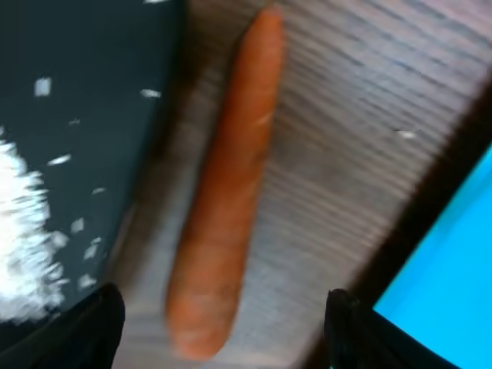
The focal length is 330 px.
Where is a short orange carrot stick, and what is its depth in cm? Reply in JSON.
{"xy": [224, 195], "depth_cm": 12.2}
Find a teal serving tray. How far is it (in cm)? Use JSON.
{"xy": [481, 236], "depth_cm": 12.1}
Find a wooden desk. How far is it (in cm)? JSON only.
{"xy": [359, 92], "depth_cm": 11.6}
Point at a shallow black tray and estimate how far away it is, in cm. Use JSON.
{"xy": [101, 83], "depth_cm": 12.3}
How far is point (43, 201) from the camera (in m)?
0.14
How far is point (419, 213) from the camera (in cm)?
12.4
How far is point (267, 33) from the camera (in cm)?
10.9
